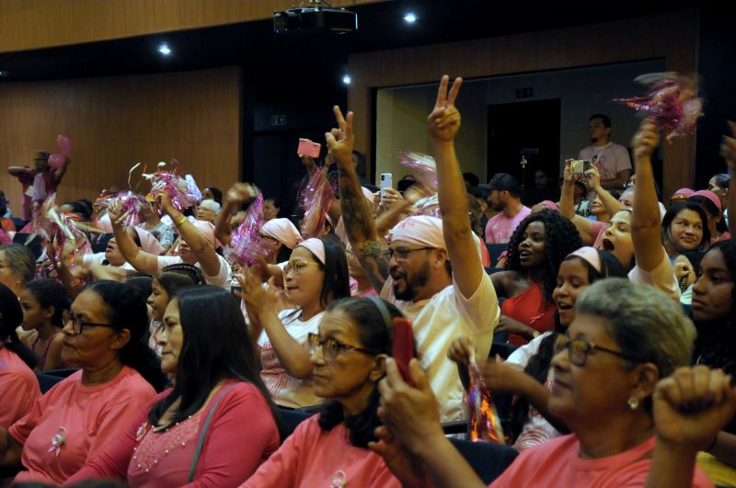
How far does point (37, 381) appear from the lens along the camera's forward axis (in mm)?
3557

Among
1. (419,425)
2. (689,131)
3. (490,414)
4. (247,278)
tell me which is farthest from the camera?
(689,131)

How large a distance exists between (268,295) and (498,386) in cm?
116

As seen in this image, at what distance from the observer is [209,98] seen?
11.7m

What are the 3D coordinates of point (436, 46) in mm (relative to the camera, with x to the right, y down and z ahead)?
(734, -2118, 9703)

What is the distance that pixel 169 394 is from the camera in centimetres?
286

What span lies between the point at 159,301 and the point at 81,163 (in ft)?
32.8

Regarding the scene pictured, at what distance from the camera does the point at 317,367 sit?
7.57ft

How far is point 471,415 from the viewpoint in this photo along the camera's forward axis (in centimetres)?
239

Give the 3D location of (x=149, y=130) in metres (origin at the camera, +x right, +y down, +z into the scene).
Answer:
(-2.99, -1.56, 12.41)

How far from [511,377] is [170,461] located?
1066 millimetres

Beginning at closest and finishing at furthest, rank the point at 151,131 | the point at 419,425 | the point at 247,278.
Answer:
the point at 419,425 → the point at 247,278 → the point at 151,131

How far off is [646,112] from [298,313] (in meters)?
1.60

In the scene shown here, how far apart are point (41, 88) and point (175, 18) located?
5151 millimetres

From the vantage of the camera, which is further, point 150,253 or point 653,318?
point 150,253

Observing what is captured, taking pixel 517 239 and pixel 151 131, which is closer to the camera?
pixel 517 239

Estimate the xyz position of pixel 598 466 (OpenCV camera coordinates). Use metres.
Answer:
(0.44, 0.42, 1.73)

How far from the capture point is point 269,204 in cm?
762

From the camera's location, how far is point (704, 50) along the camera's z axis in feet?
25.1

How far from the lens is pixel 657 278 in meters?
3.18

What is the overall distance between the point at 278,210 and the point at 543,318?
453 cm

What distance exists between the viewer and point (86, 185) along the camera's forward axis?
1304 centimetres

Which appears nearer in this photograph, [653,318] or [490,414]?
[653,318]
